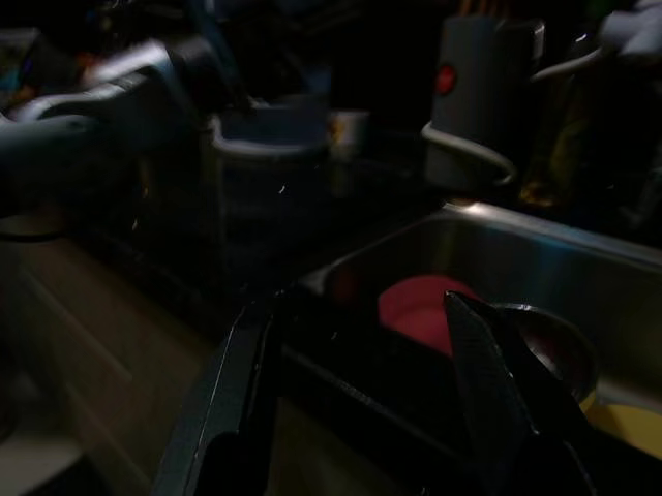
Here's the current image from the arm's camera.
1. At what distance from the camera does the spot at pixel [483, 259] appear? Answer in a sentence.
The distance between the lens and the spot at pixel [483, 259] is 606 millimetres.
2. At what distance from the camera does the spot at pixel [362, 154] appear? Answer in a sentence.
The distance between the lens and the spot at pixel [362, 154] is 829 millimetres.
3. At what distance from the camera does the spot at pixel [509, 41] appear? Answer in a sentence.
The distance between the lens and the spot at pixel [509, 41] is 546 millimetres.
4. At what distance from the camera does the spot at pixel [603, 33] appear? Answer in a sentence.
The distance between the lens and the spot at pixel [603, 33] is 401 millimetres.
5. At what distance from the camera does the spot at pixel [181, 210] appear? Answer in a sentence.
The distance between the lens and the spot at pixel [181, 210] is 508 millimetres.
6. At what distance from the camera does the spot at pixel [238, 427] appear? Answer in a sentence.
The distance between the lens and the spot at pixel [238, 427] is 66 millimetres.
